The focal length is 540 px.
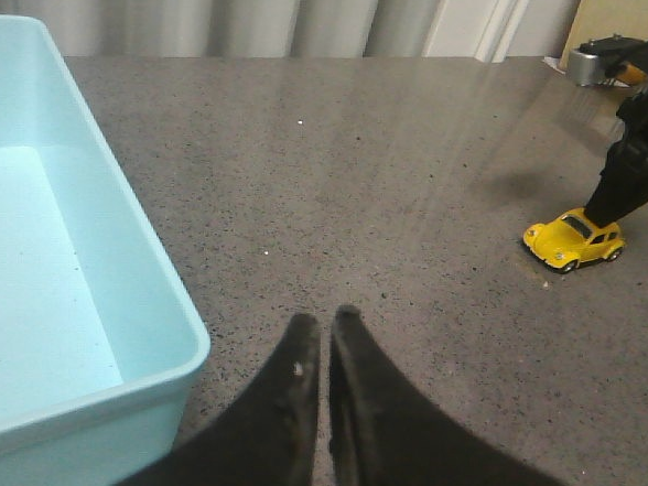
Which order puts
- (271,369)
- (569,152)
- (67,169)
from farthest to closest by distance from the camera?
1. (569,152)
2. (67,169)
3. (271,369)

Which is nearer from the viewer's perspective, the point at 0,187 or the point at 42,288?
the point at 42,288

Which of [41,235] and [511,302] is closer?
[41,235]

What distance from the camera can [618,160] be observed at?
0.420m

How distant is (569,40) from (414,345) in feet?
2.563

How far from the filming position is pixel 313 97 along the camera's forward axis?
626mm

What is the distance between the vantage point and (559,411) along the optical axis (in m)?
0.356

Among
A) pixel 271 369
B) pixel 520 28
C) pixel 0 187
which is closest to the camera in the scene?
pixel 271 369

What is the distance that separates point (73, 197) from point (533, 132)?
1.949ft

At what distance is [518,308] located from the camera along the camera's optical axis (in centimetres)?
42.8

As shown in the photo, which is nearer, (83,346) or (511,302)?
(83,346)

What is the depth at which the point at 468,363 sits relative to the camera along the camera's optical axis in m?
0.368

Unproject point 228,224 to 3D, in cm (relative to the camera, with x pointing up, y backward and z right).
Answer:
(1.4, -40.9, -7.2)

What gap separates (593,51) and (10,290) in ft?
1.456

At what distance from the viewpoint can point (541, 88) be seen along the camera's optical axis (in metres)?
0.873

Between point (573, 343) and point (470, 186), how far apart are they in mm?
201

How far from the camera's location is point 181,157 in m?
0.460

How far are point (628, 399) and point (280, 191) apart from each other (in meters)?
0.301

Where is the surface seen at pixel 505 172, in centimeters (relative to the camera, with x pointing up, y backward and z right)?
(7.9, -60.9, 20.3)

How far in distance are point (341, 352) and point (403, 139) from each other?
0.535 m

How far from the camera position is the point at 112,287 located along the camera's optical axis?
0.275 meters

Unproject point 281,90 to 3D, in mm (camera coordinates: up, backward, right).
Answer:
(174, -615, -48)

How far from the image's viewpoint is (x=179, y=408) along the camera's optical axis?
0.205m
